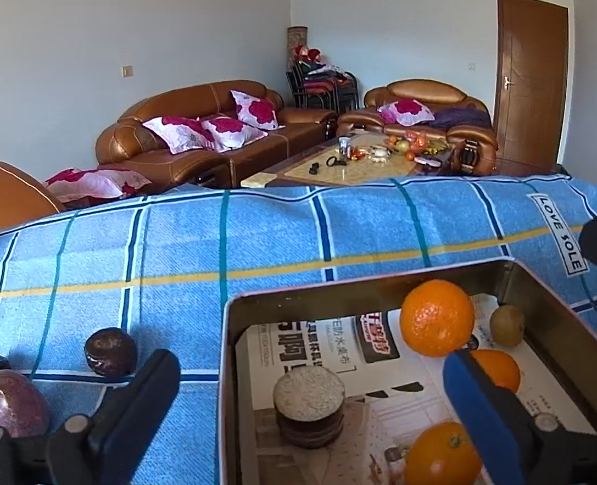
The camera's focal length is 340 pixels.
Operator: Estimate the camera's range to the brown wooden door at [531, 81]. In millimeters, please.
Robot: Approximately 2881 mm.
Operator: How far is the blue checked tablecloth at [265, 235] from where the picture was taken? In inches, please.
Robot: It's 10.2 in away.
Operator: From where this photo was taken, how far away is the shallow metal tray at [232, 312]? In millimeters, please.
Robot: About 184 mm from the camera.
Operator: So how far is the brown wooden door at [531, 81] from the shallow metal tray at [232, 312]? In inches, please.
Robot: The distance is about 169.3 in.
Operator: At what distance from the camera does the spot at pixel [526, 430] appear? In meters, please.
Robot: Somewhere near 0.058 m.
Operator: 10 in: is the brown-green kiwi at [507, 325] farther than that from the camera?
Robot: no
